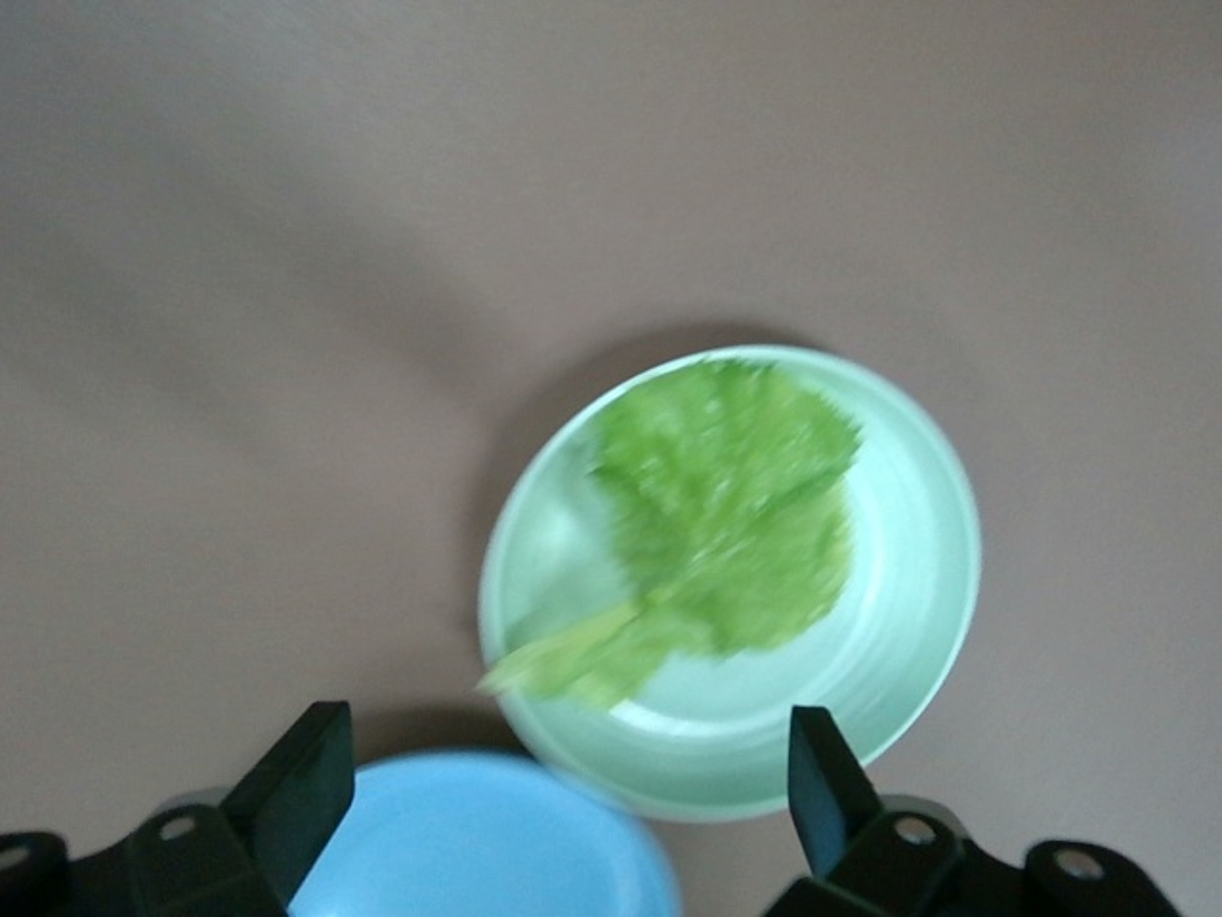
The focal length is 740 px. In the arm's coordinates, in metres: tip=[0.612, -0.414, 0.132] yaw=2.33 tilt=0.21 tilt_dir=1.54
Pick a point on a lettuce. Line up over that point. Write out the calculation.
Lettuce: at (722, 459)
Going straight down, the gripper lands at: (541, 555)
Gap right in the image ≈ 0.068 m
Gap up in the image ≈ 0.036 m
Image right, in the arm's axes = (cos(yaw), sin(yaw)) = (cos(2.33), sin(2.33)) = (-0.688, 0.725)
Image up, in the arm's axes = (-sin(yaw), cos(yaw)) = (-0.725, -0.688)
Move = gap right · image right + gap up · image up = 0.068 · (-0.688, 0.725) + 0.036 · (-0.725, -0.688) = (-0.073, 0.025) m
Target = tip + move = (0.612, -0.414) + (-0.073, 0.025) = (0.539, -0.389) m
Length of the move = √((-0.073)² + 0.025²) = 0.077 m
Already lined up (within 0.02 m)? 0.077 ≥ 0.02, so no
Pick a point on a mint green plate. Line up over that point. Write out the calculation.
Mint green plate: at (694, 749)
Going straight down, the gripper lands at: (541, 555)
Gap right in the image ≈ 0.062 m
Gap up in the image ≈ -0.096 m
Image right, in the arm's axes = (cos(yaw), sin(yaw)) = (cos(2.33), sin(2.33)) = (-0.688, 0.725)
Image up, in the arm's axes = (-sin(yaw), cos(yaw)) = (-0.725, -0.688)
Move = gap right · image right + gap up · image up = 0.062 · (-0.688, 0.725) + (-0.096) · (-0.725, -0.688) = (0.027, 0.111) m
Target = tip + move = (0.612, -0.414) + (0.027, 0.111) = (0.639, -0.303) m
Length of the move = √(0.027² + 0.111²) = 0.114 m
Already lined up (within 0.02 m)? 0.114 ≥ 0.02, so no
